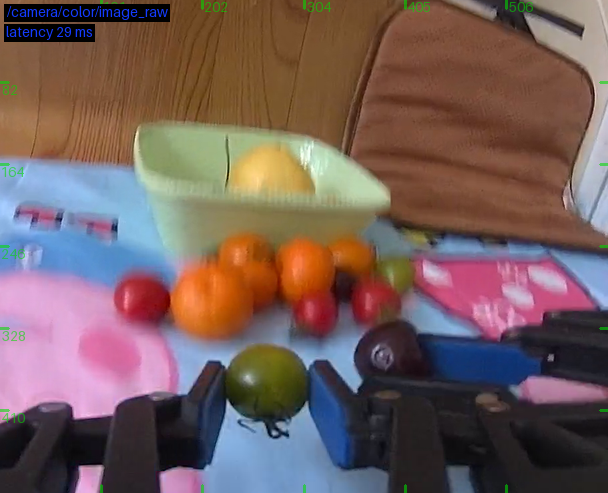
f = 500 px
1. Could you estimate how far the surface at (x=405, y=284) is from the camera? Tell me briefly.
The surface at (x=405, y=284) sits about 12.5 in away.
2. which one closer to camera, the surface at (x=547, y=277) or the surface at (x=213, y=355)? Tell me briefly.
The nearer one is the surface at (x=213, y=355).
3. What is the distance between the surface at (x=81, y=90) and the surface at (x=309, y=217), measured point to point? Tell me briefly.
I get 11.8 in.
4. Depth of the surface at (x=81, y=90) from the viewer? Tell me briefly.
Somewhere near 17.7 in.
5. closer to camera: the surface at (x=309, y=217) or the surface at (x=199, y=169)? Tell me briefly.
That would be the surface at (x=309, y=217).
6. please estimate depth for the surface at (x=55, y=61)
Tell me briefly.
I'd estimate 16.6 in.
